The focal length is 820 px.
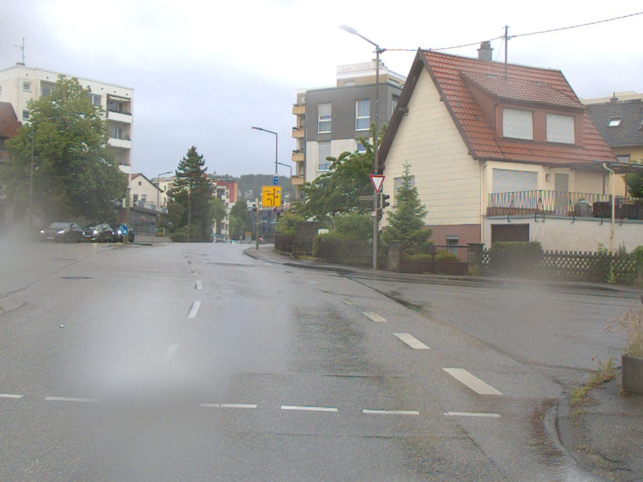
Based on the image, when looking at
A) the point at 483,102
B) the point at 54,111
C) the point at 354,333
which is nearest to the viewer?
the point at 354,333

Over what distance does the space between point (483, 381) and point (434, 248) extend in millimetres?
21690

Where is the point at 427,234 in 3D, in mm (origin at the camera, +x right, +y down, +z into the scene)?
(4172, -222, 31988)

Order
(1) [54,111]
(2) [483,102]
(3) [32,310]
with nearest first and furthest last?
1. (3) [32,310]
2. (2) [483,102]
3. (1) [54,111]

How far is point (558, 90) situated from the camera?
38.2 m

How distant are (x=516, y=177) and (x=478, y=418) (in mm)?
27576

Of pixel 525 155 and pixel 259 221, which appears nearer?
pixel 525 155

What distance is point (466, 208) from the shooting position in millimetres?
33526

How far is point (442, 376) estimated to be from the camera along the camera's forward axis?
28.9 feet

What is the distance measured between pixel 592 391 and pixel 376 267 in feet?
79.3

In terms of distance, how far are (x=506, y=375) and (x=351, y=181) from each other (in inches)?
1310

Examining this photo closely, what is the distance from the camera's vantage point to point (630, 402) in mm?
7043

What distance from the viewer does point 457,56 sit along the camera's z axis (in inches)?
1440

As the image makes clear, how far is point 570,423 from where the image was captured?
662 centimetres

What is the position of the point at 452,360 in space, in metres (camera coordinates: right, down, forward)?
(1.59, 1.38, 9.86)

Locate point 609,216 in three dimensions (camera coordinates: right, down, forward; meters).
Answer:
(11.13, -0.92, 31.47)

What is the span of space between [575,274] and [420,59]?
12730 millimetres

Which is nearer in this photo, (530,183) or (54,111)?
(530,183)

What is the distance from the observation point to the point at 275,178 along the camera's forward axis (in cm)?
6254

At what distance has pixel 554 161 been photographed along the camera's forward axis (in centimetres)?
3418

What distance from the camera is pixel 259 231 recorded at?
205 ft

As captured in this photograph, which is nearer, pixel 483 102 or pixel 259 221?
pixel 483 102

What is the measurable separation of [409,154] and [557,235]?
9128 mm
